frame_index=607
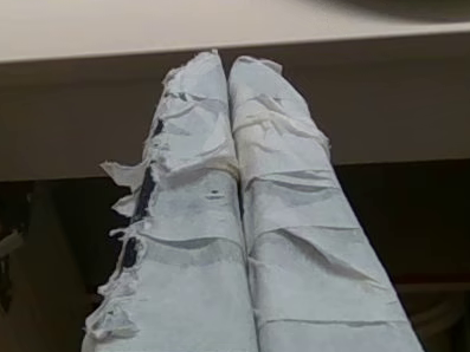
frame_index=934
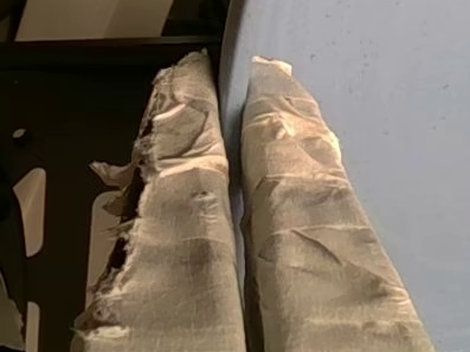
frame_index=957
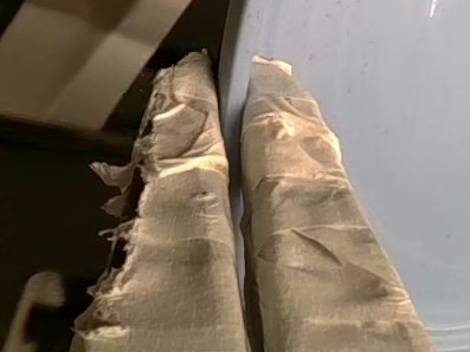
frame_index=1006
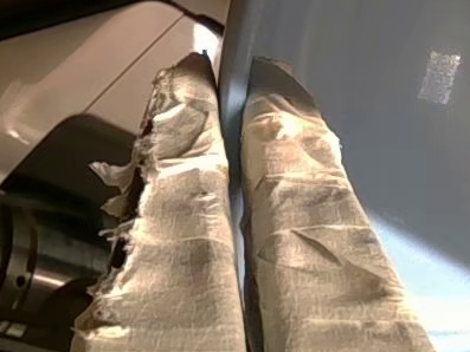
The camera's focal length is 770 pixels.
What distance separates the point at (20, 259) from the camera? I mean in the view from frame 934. 22.8 centimetres.
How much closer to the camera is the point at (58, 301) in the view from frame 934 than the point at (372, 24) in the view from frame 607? 7.2 centimetres.
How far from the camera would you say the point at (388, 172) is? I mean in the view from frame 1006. 17.9 centimetres.
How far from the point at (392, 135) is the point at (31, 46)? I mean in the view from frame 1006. 33.9 centimetres.
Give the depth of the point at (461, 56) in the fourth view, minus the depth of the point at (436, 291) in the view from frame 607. -55.2 centimetres.
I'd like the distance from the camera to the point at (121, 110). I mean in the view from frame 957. 49.2 centimetres.
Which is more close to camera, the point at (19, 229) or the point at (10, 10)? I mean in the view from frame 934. The point at (19, 229).
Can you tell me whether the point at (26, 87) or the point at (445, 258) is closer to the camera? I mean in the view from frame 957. The point at (445, 258).
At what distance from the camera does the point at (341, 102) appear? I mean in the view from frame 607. 38.4 centimetres.
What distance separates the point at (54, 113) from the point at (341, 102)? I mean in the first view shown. 14.1 centimetres.
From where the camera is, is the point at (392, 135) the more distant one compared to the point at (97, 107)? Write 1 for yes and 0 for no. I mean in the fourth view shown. 0
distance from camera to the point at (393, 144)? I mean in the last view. 17.7 centimetres.
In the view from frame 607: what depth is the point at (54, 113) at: 37.1 centimetres.
